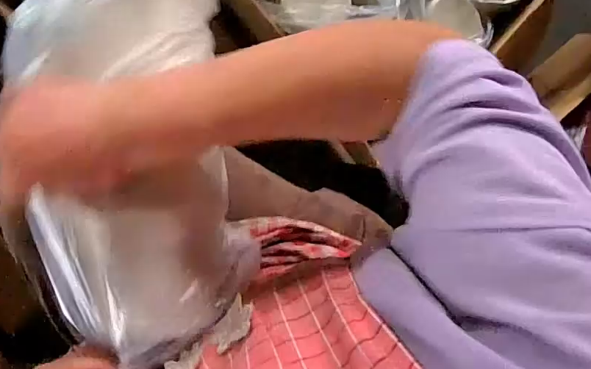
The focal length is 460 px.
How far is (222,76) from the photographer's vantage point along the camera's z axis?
0.24m

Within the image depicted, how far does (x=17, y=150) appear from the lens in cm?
23.2

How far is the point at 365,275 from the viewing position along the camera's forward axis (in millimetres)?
278

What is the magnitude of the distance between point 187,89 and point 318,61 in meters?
0.08

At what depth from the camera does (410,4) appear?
56.6 cm

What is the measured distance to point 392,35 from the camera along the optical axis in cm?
27.0

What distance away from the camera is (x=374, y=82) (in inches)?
10.51

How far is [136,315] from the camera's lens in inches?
11.36

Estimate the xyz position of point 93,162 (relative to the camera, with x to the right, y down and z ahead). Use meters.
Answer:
(-0.114, -0.011, 0.242)

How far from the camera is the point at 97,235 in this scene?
28.0cm

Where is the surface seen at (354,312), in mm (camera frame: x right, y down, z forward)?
(35, 73, 252)

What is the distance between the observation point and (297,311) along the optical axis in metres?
0.28

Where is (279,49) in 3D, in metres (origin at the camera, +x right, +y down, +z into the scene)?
(-0.008, -0.075, 0.247)
